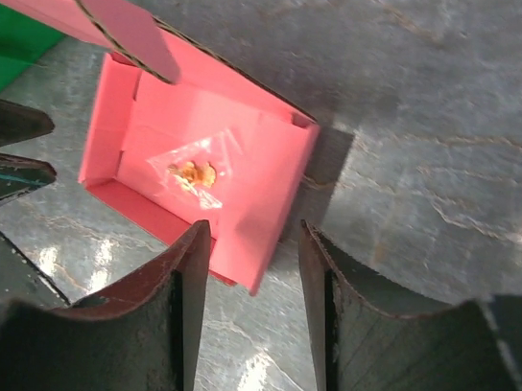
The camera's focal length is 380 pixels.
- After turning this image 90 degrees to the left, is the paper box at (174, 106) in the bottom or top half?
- Bottom.
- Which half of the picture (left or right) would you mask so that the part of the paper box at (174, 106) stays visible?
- Right.
